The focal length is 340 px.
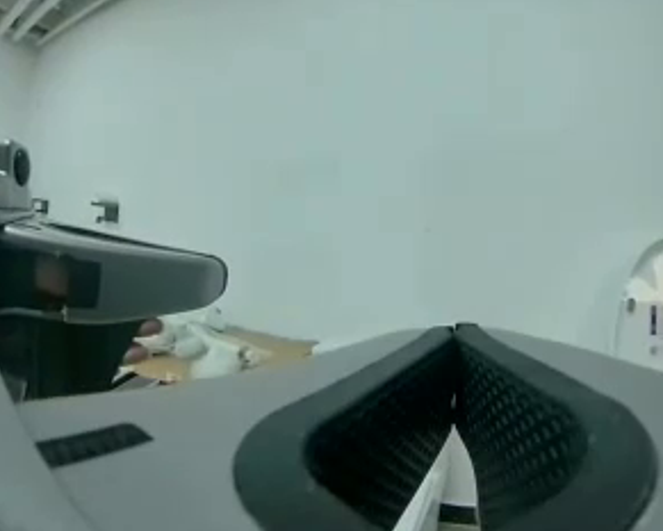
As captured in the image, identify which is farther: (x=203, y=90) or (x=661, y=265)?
(x=203, y=90)

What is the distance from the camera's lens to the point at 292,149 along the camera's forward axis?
1.228 meters

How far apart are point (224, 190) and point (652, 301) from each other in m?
1.507

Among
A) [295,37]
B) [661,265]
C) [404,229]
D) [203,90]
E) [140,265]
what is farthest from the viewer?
[203,90]

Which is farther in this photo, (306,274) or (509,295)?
(306,274)

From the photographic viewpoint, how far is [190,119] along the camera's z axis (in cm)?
150.0

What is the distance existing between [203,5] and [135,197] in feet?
3.255

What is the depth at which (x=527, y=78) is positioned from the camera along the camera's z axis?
0.791 m

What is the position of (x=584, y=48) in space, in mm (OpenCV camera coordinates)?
(720, -616, 683)

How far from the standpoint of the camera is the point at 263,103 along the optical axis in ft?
4.206

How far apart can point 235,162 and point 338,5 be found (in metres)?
0.728

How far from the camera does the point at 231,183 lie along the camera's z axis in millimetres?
1390

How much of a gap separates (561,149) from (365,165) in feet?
2.034

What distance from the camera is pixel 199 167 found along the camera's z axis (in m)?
1.481

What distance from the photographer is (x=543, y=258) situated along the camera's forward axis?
33.74 inches

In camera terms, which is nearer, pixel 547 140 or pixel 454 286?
pixel 547 140

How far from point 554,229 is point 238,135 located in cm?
120.6

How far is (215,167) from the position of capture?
1.430 meters

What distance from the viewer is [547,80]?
2.496 ft

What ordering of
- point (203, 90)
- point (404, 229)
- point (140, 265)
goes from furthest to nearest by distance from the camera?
point (203, 90) → point (404, 229) → point (140, 265)

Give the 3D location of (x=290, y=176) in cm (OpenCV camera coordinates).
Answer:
(-15.4, -30.7, 124.3)

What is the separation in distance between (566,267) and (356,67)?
95.0 centimetres

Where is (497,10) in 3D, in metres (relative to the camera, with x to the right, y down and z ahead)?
(0.485, -0.797, 0.795)
